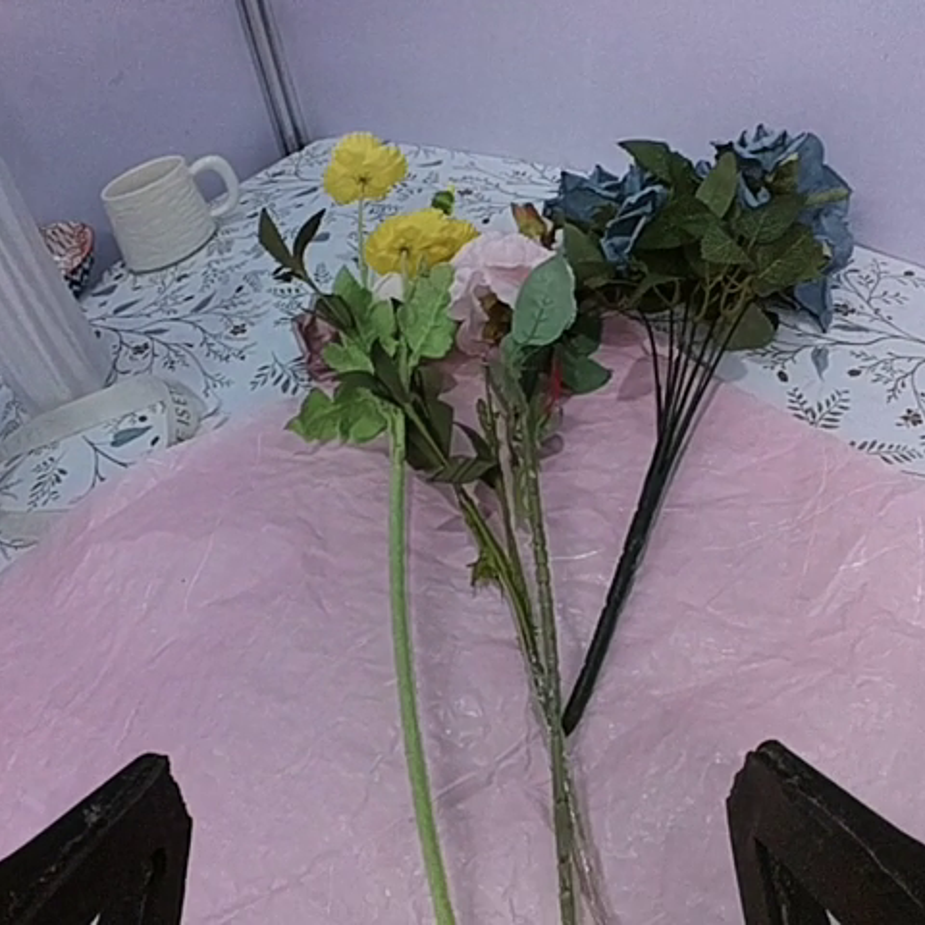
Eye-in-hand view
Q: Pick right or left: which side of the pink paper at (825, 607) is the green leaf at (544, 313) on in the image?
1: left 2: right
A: 1
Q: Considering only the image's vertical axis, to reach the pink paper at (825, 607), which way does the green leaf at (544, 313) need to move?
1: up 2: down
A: 2
